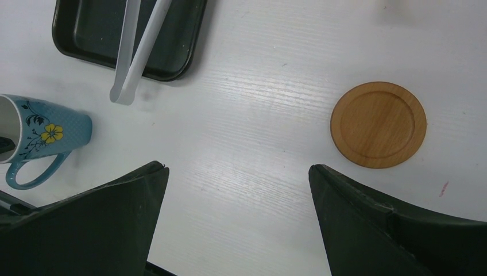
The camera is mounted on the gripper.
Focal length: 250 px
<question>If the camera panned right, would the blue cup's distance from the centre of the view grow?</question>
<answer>Yes.</answer>
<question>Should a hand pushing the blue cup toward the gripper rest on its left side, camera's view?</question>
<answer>Yes.</answer>
